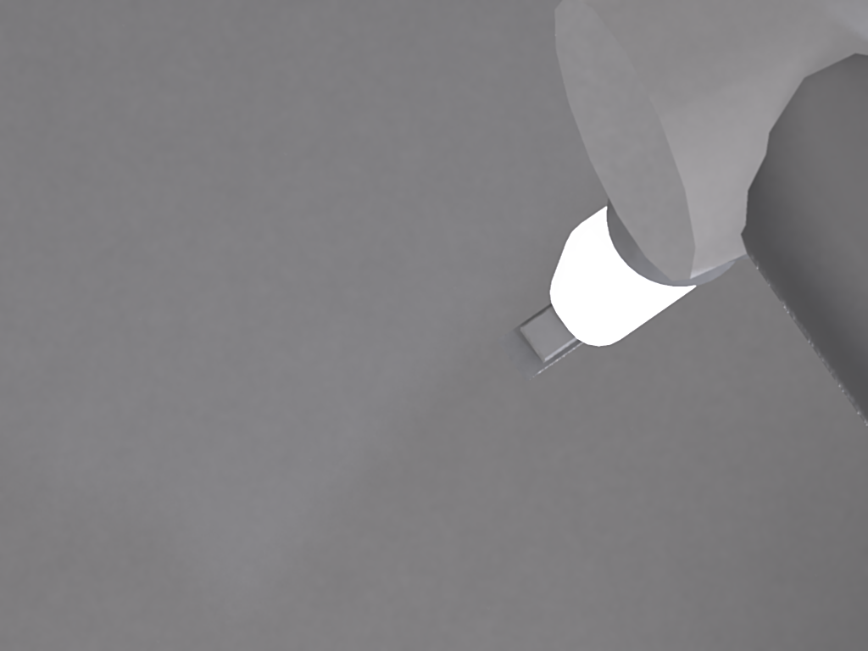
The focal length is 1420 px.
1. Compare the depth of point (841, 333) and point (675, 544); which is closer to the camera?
point (841, 333)
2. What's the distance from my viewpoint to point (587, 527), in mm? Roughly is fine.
1419 mm
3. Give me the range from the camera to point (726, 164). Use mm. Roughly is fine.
261 mm
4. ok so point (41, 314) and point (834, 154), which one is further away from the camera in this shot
point (41, 314)
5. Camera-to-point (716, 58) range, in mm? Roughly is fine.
259 mm
